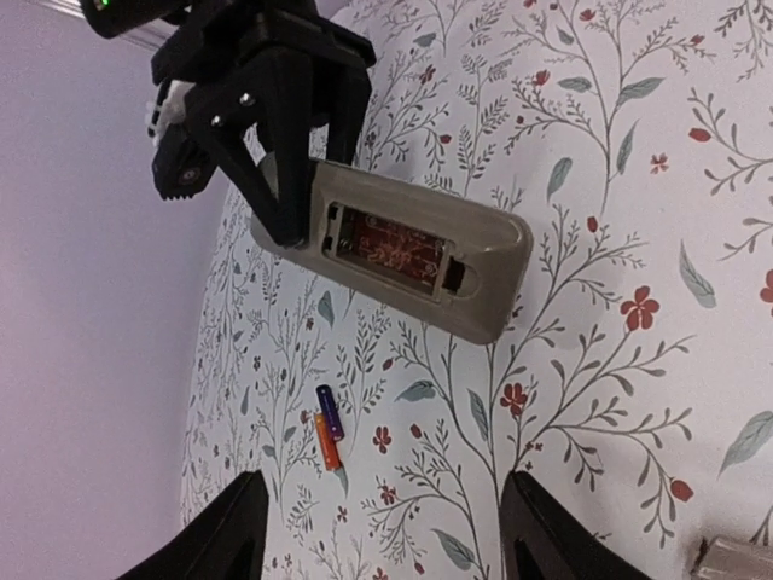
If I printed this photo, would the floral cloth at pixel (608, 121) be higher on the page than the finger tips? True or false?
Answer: True
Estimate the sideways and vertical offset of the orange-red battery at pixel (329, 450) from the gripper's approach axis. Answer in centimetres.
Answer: Left: 3.9 centimetres, down: 13.2 centimetres
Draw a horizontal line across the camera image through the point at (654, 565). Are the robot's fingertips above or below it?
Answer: Above
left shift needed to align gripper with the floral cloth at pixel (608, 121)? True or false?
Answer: False
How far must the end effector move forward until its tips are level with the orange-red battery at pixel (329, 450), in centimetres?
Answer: Roughly 13.5 centimetres
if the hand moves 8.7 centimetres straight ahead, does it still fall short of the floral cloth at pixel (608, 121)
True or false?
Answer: True
